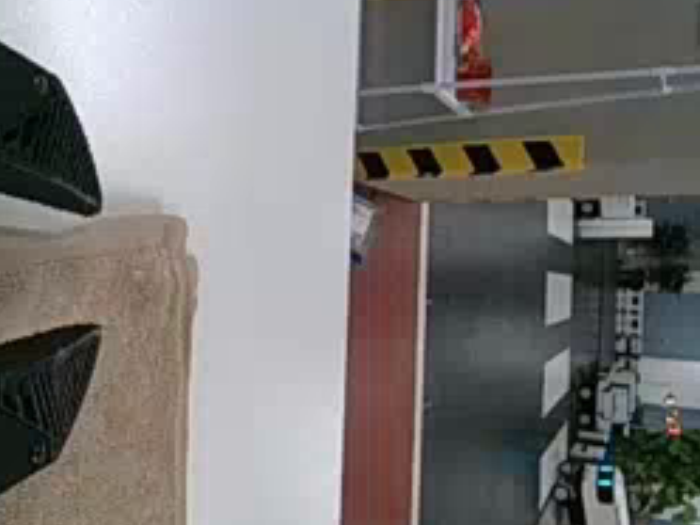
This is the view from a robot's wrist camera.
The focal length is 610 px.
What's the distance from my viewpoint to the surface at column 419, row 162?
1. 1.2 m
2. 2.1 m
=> 2.
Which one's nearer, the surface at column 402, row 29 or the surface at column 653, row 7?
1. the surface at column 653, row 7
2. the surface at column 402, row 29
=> 1.
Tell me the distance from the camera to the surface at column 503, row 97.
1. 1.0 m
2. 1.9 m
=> 2.
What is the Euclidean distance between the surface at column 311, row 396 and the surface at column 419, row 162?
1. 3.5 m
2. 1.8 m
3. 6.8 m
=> 2.
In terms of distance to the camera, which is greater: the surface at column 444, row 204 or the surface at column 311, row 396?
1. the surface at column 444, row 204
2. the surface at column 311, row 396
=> 1.
